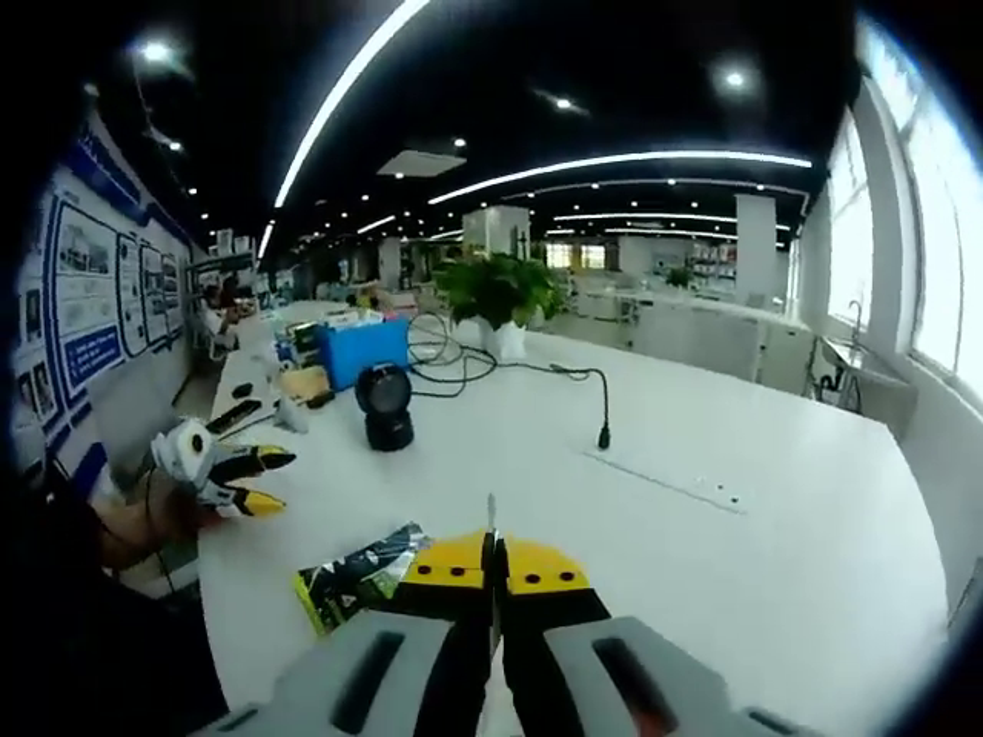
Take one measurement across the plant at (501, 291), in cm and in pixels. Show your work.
Actual span ≈ 30.4 cm
Opposite edges: (447, 302), (554, 281)
Span in pixels = √((554 - 447)² + (302 - 281)²) = 109 px
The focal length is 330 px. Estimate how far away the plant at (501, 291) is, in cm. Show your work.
Distance from the camera = focal length · actual span / span in pixels = 330 · 30.4 / 109 = 92.0 cm
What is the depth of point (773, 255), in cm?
346.0
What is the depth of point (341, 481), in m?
0.413
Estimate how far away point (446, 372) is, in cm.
85.9
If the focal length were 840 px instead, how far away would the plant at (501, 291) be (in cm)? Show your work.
Distance from the camera = focal length · actual span / span in pixels = 840 · 30.4 / 109 = 234.3 cm
